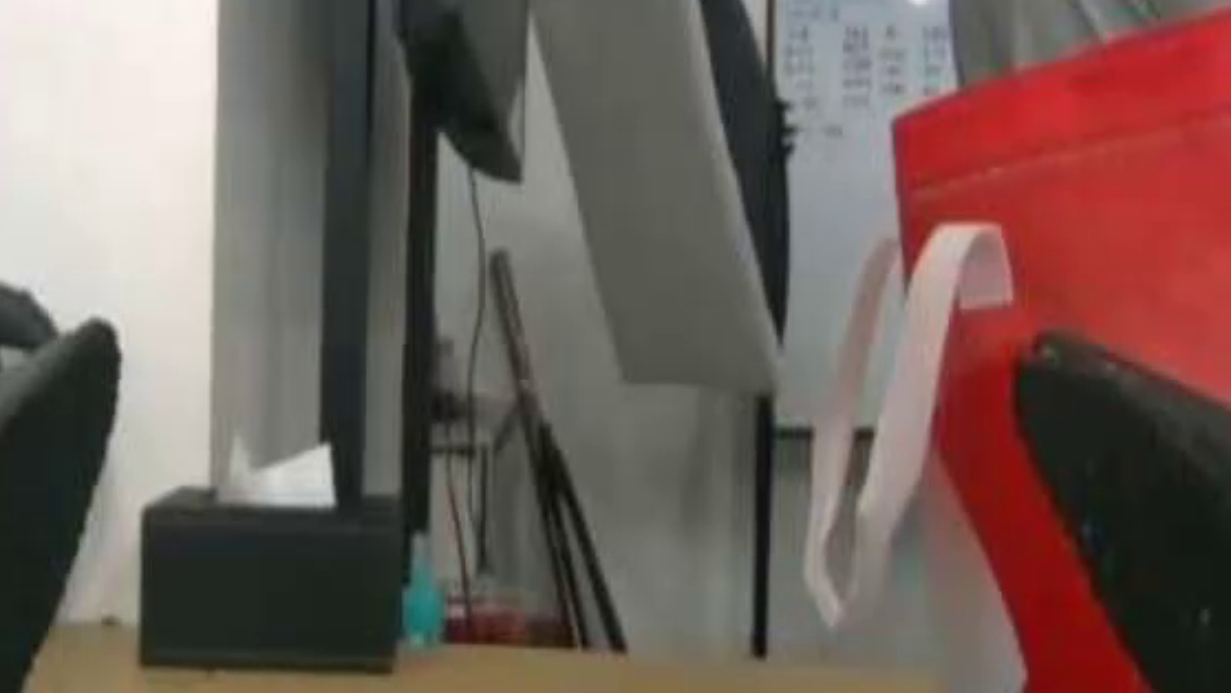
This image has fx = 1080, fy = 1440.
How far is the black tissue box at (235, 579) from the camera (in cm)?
84.6
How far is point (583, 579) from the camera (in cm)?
322.1
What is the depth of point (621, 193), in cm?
207.2
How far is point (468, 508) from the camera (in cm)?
211.0
